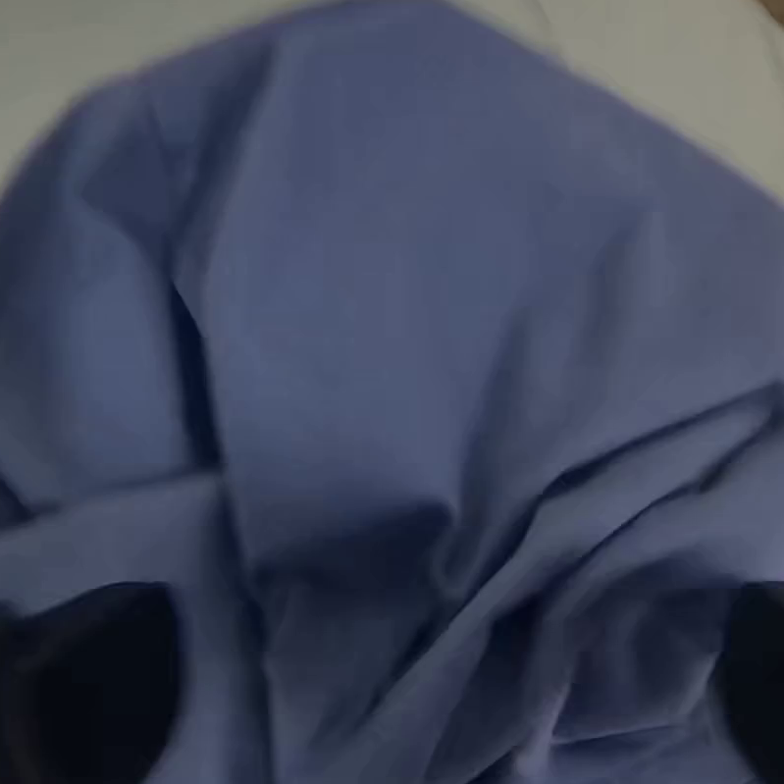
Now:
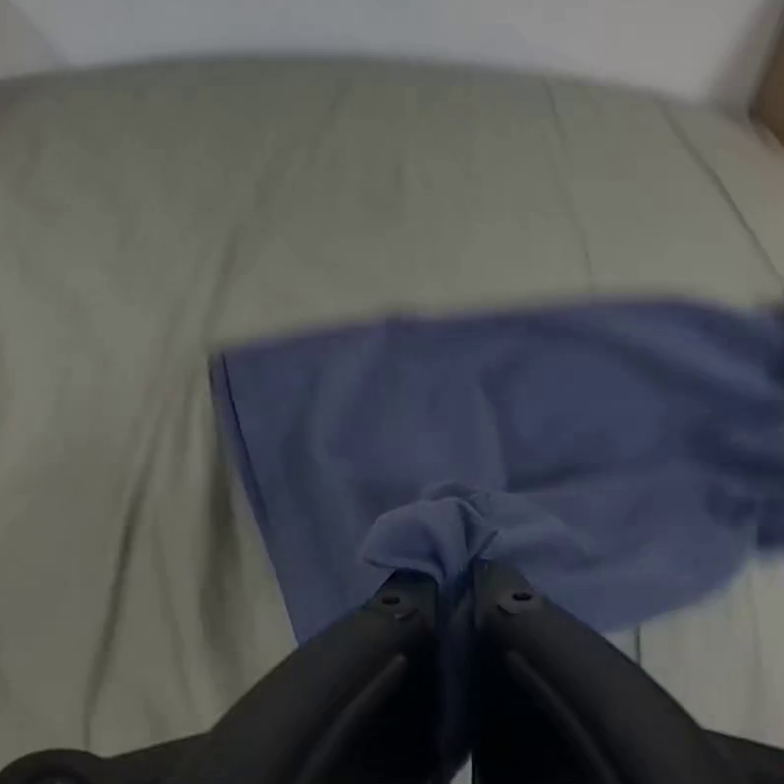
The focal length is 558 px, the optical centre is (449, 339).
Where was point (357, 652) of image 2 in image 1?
on the gripper
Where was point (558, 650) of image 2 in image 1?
on the gripper
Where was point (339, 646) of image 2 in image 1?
on the gripper
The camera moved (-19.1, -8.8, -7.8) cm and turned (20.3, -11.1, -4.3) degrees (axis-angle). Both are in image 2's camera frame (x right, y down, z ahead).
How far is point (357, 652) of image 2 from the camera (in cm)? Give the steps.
Same point in image 1: it moves with the camera, so can't triangulate
Estimated depth ≈ 7.6 cm
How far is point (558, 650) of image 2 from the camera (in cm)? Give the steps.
Same point in image 1: it moves with the camera, so can't triangulate
Estimated depth ≈ 7.5 cm
